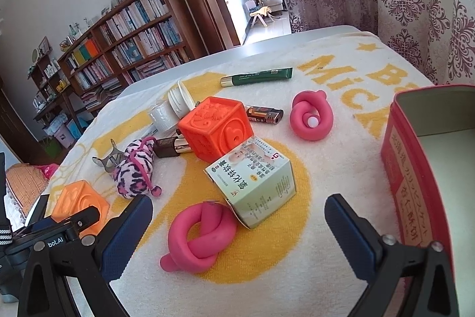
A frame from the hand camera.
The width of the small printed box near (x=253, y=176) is 0.050 m.
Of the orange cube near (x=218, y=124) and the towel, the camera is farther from the orange cube.
